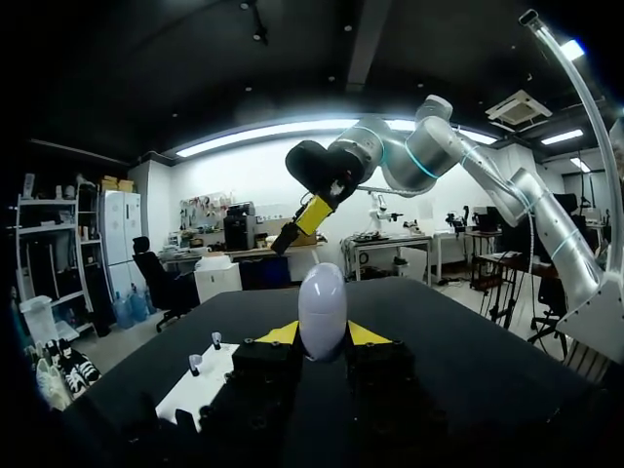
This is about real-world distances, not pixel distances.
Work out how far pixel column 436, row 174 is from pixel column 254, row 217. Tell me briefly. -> About 277 centimetres, straight-line.
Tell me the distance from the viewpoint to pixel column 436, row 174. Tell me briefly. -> Approximately 33 centimetres.
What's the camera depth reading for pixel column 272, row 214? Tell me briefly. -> Estimated at 306 centimetres.
